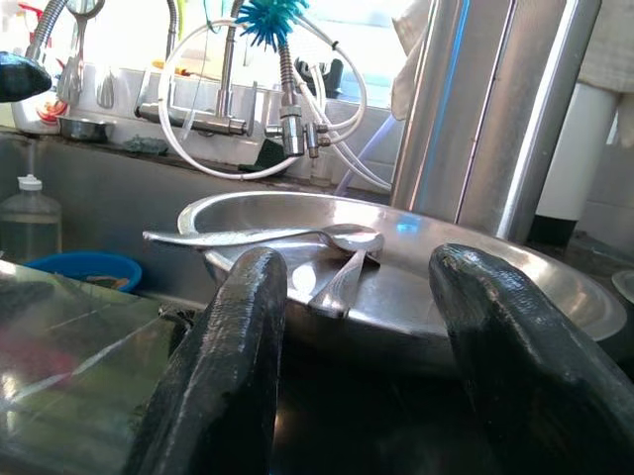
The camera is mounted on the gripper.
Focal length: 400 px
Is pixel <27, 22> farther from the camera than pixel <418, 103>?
Yes.

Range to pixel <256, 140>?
62 cm.

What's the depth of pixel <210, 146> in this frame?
63 cm.

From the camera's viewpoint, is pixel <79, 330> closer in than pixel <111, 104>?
Yes.

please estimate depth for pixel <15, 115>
63 cm.

